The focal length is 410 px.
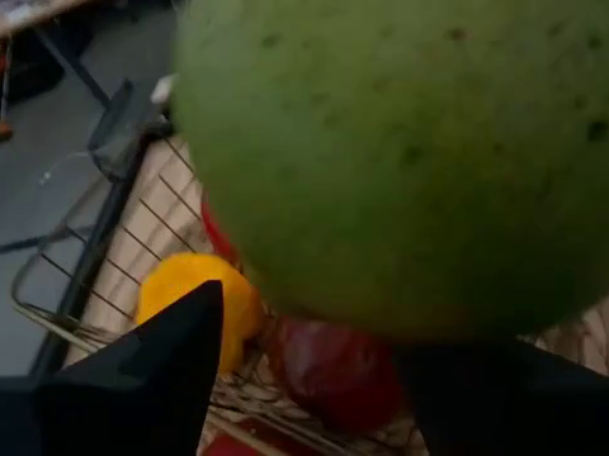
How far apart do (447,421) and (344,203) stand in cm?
5.3

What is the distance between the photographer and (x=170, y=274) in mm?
272

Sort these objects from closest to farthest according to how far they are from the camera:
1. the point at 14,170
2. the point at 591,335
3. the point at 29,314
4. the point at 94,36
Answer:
1. the point at 29,314
2. the point at 591,335
3. the point at 14,170
4. the point at 94,36

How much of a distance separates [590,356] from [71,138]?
3.069 metres

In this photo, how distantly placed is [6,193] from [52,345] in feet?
9.001

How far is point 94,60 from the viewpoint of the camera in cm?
337.4

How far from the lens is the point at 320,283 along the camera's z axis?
0.059m

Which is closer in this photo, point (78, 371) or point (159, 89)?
point (78, 371)

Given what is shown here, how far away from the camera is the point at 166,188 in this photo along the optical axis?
1.578ft

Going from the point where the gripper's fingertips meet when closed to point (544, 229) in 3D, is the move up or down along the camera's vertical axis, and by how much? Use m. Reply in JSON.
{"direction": "up", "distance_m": 0.020}

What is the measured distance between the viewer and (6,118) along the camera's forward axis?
3.346 m

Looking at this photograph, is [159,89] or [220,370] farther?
[159,89]

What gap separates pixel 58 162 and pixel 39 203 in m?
0.369

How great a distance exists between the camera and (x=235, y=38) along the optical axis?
0.165 feet

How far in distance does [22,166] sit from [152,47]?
130.5 cm

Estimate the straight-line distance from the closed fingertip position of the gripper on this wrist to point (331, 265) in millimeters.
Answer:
56

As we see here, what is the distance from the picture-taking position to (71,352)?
1.214ft

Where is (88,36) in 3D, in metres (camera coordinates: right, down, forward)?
(-2.059, -1.830, 3.745)

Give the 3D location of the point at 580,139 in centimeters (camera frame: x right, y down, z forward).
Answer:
(3.0, -1.0, 4.8)

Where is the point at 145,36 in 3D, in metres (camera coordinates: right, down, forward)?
(-1.326, -1.599, 3.318)

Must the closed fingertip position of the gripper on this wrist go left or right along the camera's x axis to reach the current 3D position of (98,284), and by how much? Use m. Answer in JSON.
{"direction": "left", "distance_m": 0.219}

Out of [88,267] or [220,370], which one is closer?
[220,370]

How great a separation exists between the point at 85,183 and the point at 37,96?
72.17 inches

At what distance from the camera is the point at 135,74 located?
286.8cm

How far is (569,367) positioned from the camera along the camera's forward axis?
66mm

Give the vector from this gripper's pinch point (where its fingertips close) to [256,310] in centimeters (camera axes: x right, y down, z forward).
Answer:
(-3.5, 3.8, 17.7)

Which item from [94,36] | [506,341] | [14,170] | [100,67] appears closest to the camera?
[506,341]
